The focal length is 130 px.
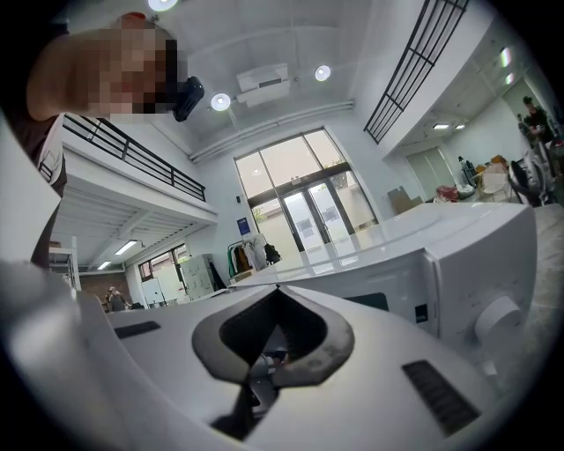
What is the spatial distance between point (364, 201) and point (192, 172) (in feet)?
17.260

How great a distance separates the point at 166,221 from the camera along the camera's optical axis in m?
2.683

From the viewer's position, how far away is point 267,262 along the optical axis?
121.16 inches

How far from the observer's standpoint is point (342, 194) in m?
3.662

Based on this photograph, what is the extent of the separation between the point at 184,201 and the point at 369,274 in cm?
332.4

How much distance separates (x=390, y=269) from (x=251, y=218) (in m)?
3.610

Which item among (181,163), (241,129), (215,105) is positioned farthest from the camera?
(241,129)

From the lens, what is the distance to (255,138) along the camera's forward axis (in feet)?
12.881

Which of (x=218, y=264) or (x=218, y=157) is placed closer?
(x=218, y=264)

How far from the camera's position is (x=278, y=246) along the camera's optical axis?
3586 mm

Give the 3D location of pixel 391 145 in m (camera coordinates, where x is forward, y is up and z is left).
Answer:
(2.851, 2.222, -3.173)

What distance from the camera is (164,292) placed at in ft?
11.184

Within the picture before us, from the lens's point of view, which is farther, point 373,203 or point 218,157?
point 218,157

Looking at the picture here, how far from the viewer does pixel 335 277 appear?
0.127m

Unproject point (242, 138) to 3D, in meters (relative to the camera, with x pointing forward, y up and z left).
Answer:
(3.719, 2.668, 1.214)

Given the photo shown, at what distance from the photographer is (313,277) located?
14.4 cm

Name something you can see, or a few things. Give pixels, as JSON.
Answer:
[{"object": "control knob", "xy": [497, 321]}]

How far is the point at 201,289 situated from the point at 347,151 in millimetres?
5761
